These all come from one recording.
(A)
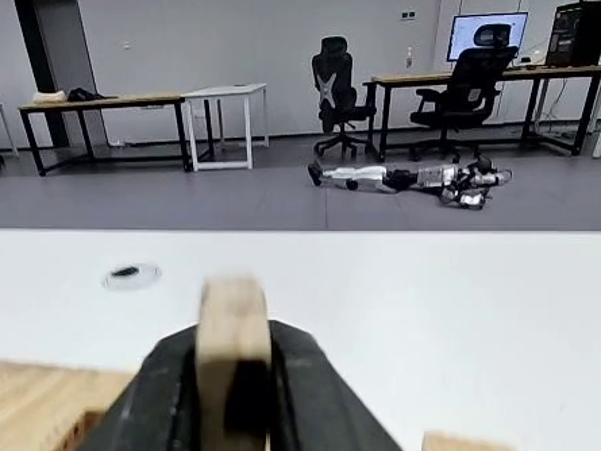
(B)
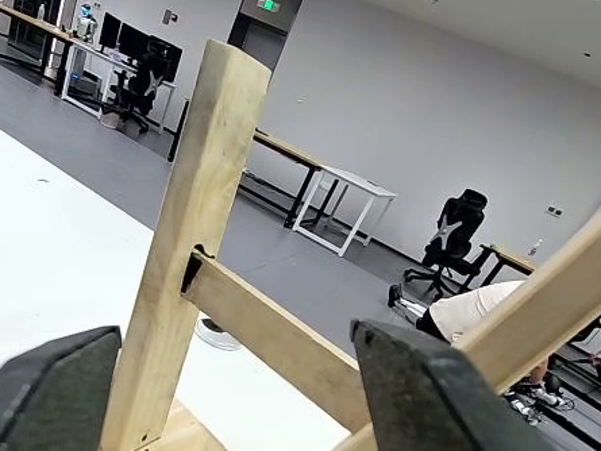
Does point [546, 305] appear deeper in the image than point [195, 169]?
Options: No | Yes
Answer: No
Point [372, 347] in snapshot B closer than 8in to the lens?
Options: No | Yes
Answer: Yes
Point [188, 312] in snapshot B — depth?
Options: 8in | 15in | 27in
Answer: 8in
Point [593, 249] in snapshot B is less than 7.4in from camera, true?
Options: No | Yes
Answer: Yes
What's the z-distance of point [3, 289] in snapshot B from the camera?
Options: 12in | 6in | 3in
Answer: 12in
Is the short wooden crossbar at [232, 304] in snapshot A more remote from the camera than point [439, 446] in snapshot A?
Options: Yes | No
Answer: No
